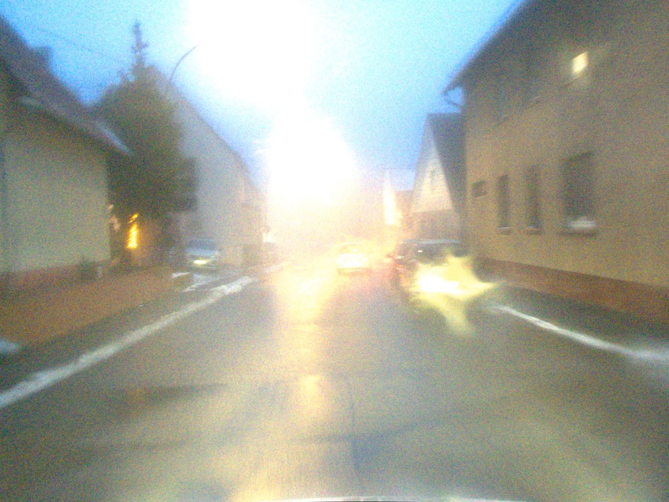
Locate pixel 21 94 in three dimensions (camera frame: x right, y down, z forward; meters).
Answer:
(-4.80, -2.29, 10.56)

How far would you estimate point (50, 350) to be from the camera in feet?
34.4

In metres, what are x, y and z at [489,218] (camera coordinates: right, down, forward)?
(4.91, -0.96, 21.23)

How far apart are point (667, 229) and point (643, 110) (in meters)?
1.98

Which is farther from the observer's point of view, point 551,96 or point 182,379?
point 551,96

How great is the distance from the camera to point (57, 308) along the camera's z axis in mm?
11939

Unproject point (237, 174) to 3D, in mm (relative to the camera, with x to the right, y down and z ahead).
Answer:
(-6003, -4512, 42170)

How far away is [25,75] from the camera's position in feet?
33.8

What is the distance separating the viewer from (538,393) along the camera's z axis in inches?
267

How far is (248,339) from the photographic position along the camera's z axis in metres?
11.3

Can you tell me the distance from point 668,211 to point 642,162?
1.12 m

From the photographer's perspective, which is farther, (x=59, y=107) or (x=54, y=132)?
(x=54, y=132)

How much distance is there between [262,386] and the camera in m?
7.59

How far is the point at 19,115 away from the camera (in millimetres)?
11431

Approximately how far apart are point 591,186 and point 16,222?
35.1 ft

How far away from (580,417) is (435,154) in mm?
27646

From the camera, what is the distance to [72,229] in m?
14.5

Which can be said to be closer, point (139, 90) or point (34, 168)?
point (34, 168)

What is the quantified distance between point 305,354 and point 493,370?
9.09 ft

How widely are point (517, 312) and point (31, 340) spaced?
9002mm

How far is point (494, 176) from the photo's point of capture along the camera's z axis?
67.2 feet

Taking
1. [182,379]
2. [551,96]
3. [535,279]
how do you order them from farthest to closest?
[535,279], [551,96], [182,379]

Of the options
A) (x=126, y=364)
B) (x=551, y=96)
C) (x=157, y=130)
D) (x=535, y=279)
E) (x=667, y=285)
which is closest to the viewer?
(x=126, y=364)
